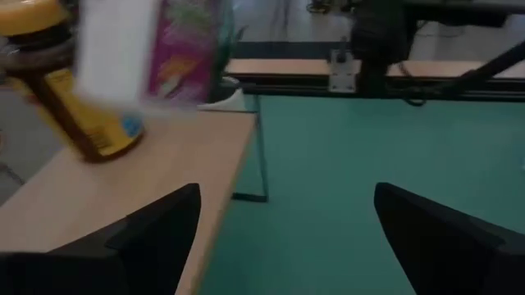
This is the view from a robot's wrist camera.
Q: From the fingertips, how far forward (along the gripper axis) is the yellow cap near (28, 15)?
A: 10.4 cm.
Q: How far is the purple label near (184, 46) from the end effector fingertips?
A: 8.5 cm.
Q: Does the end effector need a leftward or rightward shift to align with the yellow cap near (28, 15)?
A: Left.
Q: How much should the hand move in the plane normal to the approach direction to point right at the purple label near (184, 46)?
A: 4.8 cm left, 5.9 cm up.
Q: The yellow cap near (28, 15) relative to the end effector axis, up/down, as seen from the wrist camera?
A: 8.0 cm up.
